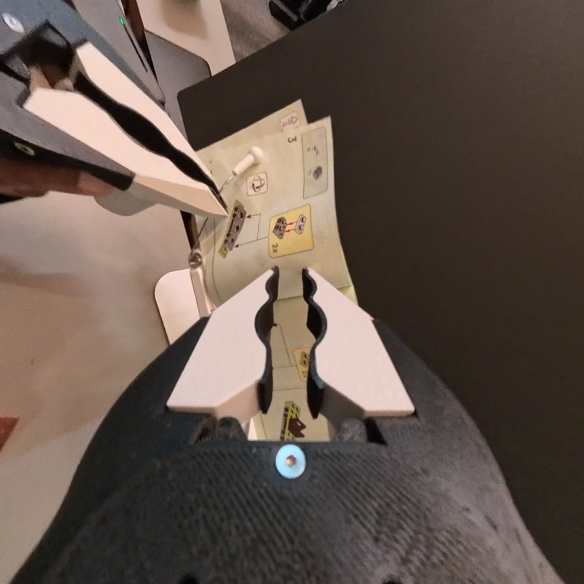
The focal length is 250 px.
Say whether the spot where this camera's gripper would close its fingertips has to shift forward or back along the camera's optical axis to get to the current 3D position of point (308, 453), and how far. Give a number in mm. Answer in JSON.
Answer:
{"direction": "back", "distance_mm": 101}

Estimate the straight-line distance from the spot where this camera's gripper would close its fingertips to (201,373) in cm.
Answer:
9.3

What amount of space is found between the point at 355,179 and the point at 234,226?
0.297 ft

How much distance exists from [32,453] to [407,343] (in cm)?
32.0

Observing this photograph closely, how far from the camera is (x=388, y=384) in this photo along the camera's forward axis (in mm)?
70

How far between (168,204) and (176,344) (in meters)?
0.102

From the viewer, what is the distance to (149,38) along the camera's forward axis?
33.4 centimetres

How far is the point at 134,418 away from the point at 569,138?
0.224 meters

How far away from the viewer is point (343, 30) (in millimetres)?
156

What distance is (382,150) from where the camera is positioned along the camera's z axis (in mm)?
156

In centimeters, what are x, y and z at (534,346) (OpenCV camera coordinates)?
(13.6, 3.0, 13.7)

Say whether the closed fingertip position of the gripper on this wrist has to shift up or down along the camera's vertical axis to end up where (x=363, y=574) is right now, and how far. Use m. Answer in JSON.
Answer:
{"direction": "down", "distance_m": 0.057}

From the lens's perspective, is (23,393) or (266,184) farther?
(23,393)

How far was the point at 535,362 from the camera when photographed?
137 mm

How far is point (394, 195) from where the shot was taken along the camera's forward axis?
0.510 ft

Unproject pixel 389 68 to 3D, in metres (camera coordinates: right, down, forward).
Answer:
(0.060, -0.138, 0.151)

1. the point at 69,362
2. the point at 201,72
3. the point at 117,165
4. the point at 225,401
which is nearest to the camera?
the point at 225,401

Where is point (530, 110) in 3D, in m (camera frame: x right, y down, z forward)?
(0.128, -0.097, 0.132)

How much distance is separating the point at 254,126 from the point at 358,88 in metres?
0.074

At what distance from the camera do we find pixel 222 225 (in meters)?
0.186

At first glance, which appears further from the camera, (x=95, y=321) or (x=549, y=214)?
(x=95, y=321)

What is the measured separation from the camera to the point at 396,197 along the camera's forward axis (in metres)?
0.155

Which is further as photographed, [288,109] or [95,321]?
[95,321]

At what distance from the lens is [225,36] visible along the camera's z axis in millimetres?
434

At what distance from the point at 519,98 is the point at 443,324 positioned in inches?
5.12

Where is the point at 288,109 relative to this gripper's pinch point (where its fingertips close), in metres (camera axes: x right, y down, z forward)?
(-0.003, -0.113, 0.018)

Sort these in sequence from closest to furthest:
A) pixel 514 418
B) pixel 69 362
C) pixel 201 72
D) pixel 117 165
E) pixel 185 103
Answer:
pixel 117 165, pixel 514 418, pixel 185 103, pixel 69 362, pixel 201 72
